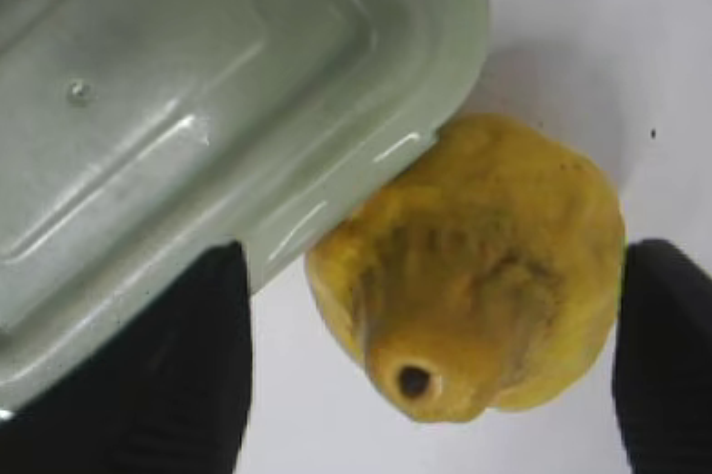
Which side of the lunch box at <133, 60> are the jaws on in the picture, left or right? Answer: right
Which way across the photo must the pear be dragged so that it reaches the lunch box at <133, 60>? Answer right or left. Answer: left
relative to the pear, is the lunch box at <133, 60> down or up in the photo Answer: up
